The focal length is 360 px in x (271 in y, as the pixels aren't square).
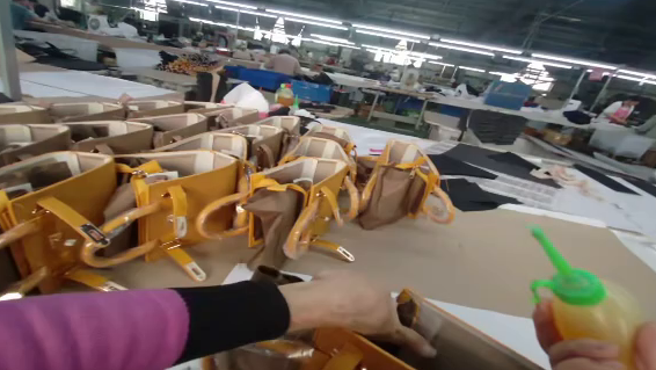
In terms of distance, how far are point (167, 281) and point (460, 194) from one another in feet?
2.787

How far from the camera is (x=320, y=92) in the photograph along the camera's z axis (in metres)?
4.115

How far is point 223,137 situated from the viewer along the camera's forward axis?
29.66 inches

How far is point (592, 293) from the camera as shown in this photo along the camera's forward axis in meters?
0.211

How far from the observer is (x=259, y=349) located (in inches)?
12.17

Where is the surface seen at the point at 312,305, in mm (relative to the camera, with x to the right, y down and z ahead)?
(-10, 108, 252)

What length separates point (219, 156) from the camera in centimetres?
62.8

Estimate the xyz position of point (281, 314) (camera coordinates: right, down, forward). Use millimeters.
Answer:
(-29, 109, 238)

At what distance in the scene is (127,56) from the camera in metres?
4.892

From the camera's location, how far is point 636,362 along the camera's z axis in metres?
0.208

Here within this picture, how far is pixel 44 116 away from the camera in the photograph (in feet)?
2.303

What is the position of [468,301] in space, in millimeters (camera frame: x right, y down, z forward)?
(201, 218, 522)

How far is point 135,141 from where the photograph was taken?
2.253 feet
